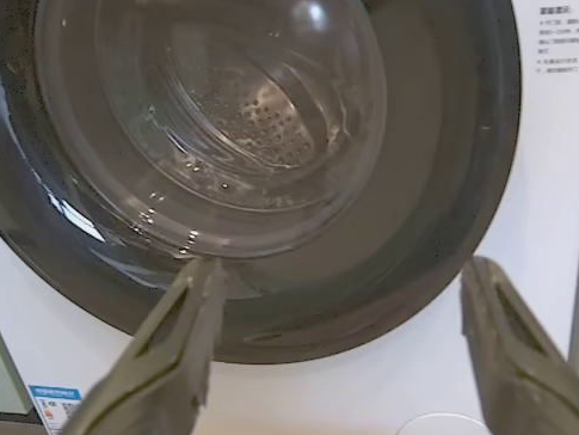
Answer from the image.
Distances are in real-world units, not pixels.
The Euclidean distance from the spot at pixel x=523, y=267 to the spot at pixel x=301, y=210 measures 203 millimetres.
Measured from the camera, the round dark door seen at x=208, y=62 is 504 millimetres away.
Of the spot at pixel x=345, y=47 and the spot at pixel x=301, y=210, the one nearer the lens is the spot at pixel x=345, y=47.
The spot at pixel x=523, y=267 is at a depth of 508 millimetres.
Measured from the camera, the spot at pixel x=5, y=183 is 558 millimetres away.
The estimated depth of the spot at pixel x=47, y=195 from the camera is 569 millimetres.
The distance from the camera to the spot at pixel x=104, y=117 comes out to 549 millimetres.
